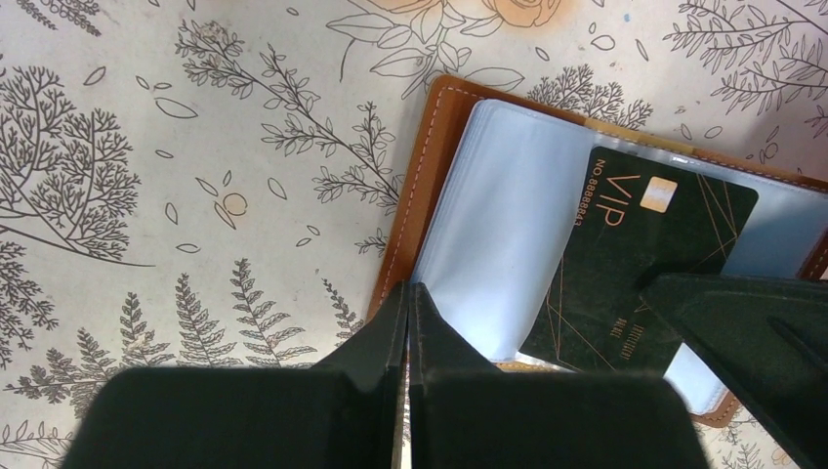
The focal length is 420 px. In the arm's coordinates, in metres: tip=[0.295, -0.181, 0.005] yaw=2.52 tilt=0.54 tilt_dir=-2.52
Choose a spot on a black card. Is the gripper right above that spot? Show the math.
Black card: pixel (662, 215)
Spot straight below the gripper: (407, 284)
Error right in the image ≈ 0.088 m
Error up in the image ≈ 0.026 m
Image right, in the arm's axes = (cos(yaw), sin(yaw)) = (cos(2.52), sin(2.52)) = (-0.813, 0.582)
Image up, in the arm's axes = (-sin(yaw), cos(yaw)) = (-0.582, -0.813)
Move = error right × image right + error up × image up = 0.088 × (-0.813, 0.582) + 0.026 × (-0.582, -0.813) = (-0.087, 0.030) m
Target = tip + move = (0.295, -0.181) + (-0.087, 0.030) = (0.208, -0.151) m
Length of the move = √((-0.087)² + 0.030²) = 0.092 m
Lined up (within 0.02 m)? 0.092 ≥ 0.02, so no
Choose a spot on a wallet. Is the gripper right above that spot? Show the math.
Wallet: pixel (789, 217)
Spot straight below the gripper: (407, 284)
Error right in the image ≈ 0.124 m
Error up in the image ≈ 0.028 m
Image right, in the arm's axes = (cos(yaw), sin(yaw)) = (cos(2.52), sin(2.52)) = (-0.813, 0.582)
Image up, in the arm's axes = (-sin(yaw), cos(yaw)) = (-0.582, -0.813)
Move = error right × image right + error up × image up = 0.124 × (-0.813, 0.582) + 0.028 × (-0.582, -0.813) = (-0.117, 0.049) m
Target = tip + move = (0.295, -0.181) + (-0.117, 0.049) = (0.178, -0.132) m
Length of the move = √((-0.117)² + 0.049²) = 0.127 m
Lined up (within 0.02 m)? 0.127 ≥ 0.02, so no
